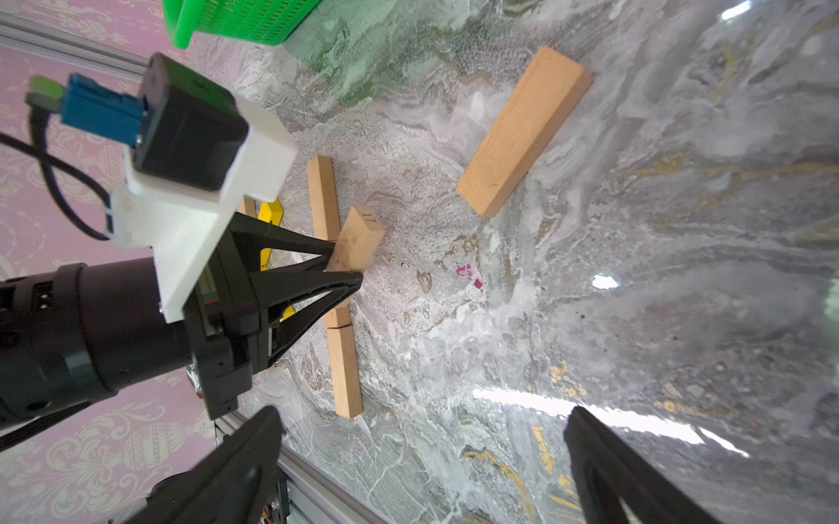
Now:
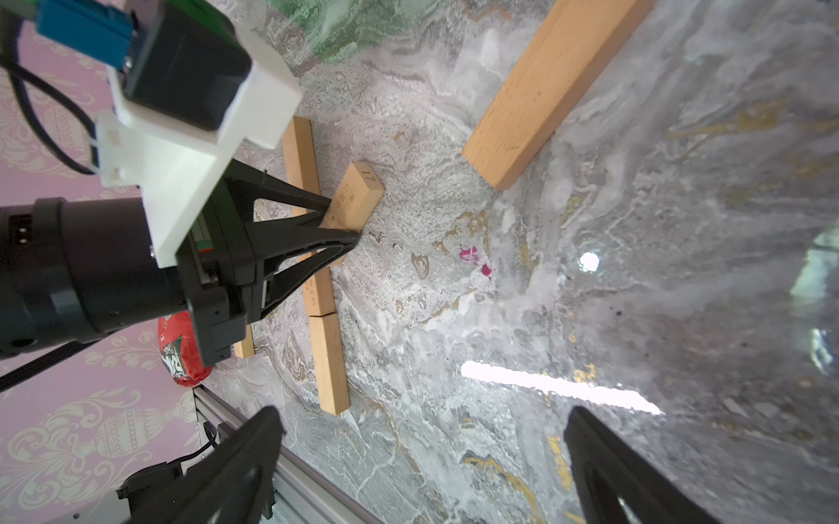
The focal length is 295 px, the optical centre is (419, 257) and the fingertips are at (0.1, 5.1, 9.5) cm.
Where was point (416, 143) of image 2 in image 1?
[420, 179]
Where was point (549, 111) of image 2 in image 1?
[519, 158]
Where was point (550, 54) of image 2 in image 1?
[519, 116]
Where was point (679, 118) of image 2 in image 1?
[617, 163]
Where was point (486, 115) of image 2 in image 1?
[473, 158]
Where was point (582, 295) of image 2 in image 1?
[554, 302]
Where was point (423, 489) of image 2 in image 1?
[428, 485]
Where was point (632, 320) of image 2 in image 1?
[593, 322]
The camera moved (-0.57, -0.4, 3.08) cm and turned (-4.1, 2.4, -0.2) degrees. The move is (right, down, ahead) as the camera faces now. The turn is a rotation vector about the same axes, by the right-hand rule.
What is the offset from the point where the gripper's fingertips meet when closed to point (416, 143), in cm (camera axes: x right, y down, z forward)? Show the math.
Match in image 1: (420, 179)
Lens distortion: small, but non-square pixels can throw off triangulation
Depth ≈ 17.2 cm
Right of the camera ≈ -0.1 cm
Down from the camera ≈ -6.2 cm
Offset = (right, down, depth) - fingertips = (-0.1, -6.2, 17.2) - (0.1, 5.1, 9.5) = (-0.2, -11.3, 7.7) cm
If I closed now, would that point be between the fingertips? no
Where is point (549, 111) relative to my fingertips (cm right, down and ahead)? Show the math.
Match in image 1: (519, 158)
Lens distortion: small
With the camera's turn undone = (519, 158) rotated by (4.1, -2.4, 0.2) degrees = (508, 136)
Disparity in x = 508 - 549 = -41 px
Pixels from centre = 508 - 419 = 89 px
Depth = (focal length · move right - pixels from centre · move ahead) / disparity = (295 · (-0.57) - 89 · 3.08) / (-41) = (-168.15 - 274.12) / (-41) = -442.27 / (-41) = 10.8 cm
Right of the camera ≈ 4.8 cm
Down from the camera ≈ -5.0 cm
Offset = (right, down, depth) - fingertips = (4.8, -5.0, 10.8) - (0.1, 5.1, 9.5) = (4.7, -10.1, 1.3) cm
If I closed now, would that point be between the fingertips? no
